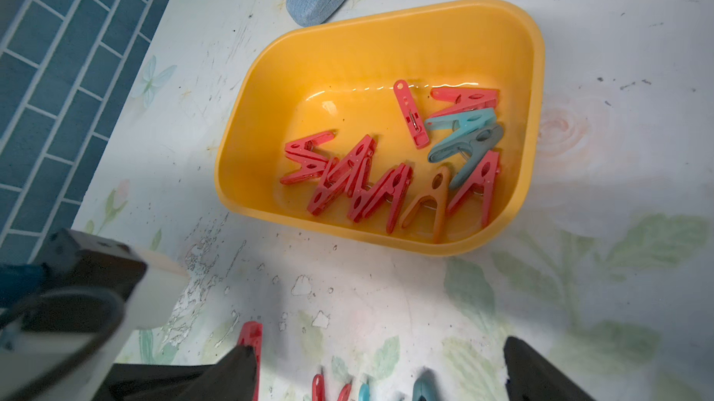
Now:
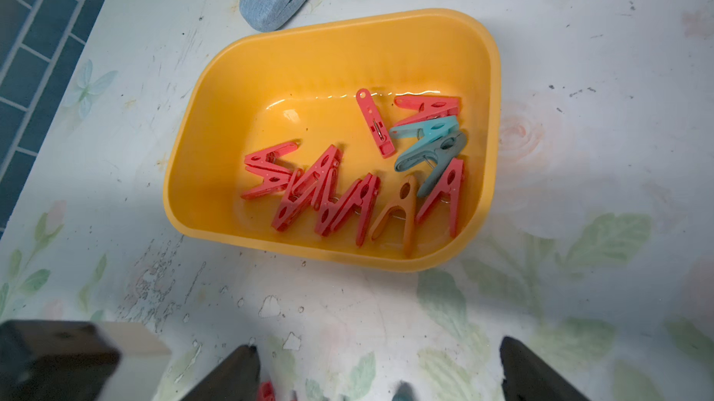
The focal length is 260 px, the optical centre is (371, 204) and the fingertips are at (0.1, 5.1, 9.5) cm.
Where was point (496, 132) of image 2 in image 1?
[535, 126]
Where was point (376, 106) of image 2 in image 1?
[413, 97]
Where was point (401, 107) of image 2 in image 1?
[437, 99]
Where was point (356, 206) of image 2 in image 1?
[388, 195]
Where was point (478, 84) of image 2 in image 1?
[519, 76]
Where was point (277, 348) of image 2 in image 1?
[307, 324]
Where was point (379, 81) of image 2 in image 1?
[416, 73]
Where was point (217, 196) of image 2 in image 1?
[259, 179]
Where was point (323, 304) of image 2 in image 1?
[351, 287]
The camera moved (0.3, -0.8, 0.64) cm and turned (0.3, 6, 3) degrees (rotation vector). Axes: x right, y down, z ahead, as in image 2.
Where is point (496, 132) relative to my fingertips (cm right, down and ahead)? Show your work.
Match in image 1: (535, 126)
Lens distortion: small
Without the rotation = (535, 126) rotated by (-0.3, -6, -3) degrees = (495, 125)
Shift in y = 125 − 132 = -7 px, too small to triangulate
Depth ≈ 14.4 cm
Right of the camera ≈ 6.9 cm
Down from the camera ≈ -3.7 cm
Offset = (right, down, depth) − fingertips = (6.9, -3.7, 14.4) − (0.1, 5.1, 9.5) = (6.8, -8.8, 4.9) cm
Between the fingers? no
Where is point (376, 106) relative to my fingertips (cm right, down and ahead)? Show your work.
Match in image 1: (413, 97)
Lens distortion: small
Without the rotation = (413, 97) rotated by (-0.3, -6, -3) degrees = (380, 98)
Shift in y = 98 − 106 = -8 px, too small to triangulate
Depth ≈ 24.8 cm
Right of the camera ≈ 0.5 cm
Down from the camera ≈ -8.8 cm
Offset = (right, down, depth) − fingertips = (0.5, -8.8, 24.8) − (0.1, 5.1, 9.5) = (0.4, -13.9, 15.3) cm
Between the fingers? no
